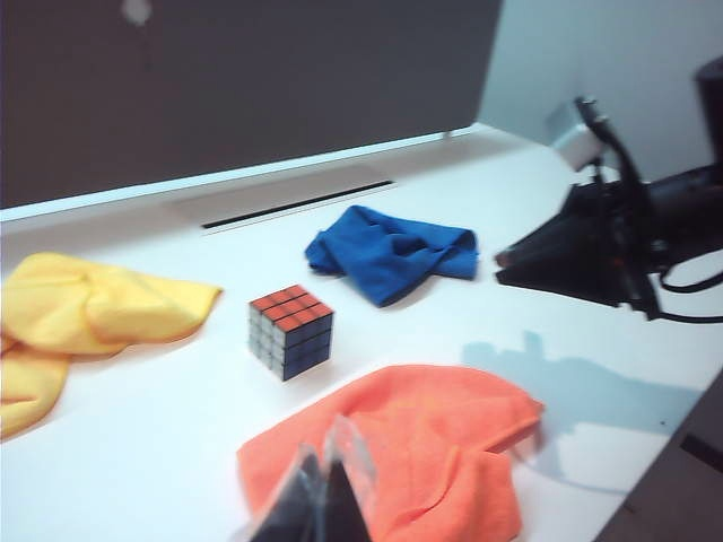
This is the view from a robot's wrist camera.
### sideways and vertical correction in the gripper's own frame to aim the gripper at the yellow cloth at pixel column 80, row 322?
left by 247 mm / down by 177 mm

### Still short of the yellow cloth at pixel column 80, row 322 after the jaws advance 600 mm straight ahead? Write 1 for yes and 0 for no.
0

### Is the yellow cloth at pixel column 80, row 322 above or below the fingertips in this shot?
above

